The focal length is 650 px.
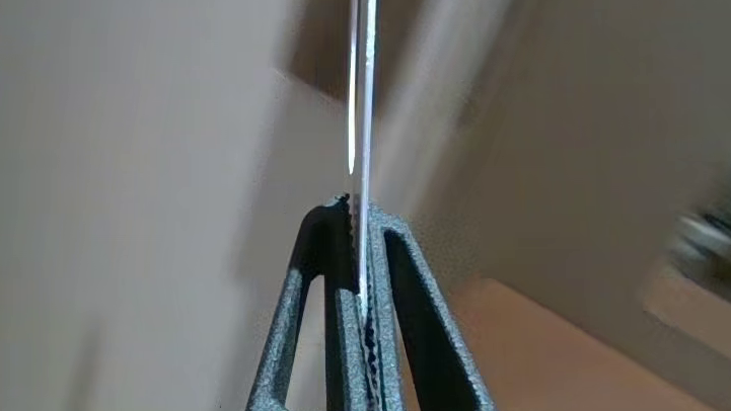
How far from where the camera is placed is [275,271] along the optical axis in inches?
18.47

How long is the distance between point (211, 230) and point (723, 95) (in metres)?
0.657

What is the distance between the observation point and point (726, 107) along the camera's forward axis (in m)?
0.840

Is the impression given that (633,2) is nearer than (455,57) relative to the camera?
No

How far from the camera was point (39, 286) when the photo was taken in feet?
2.034

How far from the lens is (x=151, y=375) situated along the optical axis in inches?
22.22

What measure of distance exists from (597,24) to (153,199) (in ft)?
2.083

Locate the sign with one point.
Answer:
(361,40)

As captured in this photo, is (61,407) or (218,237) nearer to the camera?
(218,237)

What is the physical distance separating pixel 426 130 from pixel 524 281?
0.660 m

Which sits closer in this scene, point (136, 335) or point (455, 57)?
point (455, 57)

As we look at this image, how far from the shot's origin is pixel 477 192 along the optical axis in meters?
1.016

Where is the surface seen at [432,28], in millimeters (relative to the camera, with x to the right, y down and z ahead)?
(36, -98, 380)

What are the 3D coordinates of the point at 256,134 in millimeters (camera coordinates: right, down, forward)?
(-77, -49, 453)

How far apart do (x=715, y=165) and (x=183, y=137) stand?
0.674 meters

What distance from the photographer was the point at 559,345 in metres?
0.904

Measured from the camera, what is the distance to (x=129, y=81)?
0.501 metres

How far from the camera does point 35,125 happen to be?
56.7 centimetres
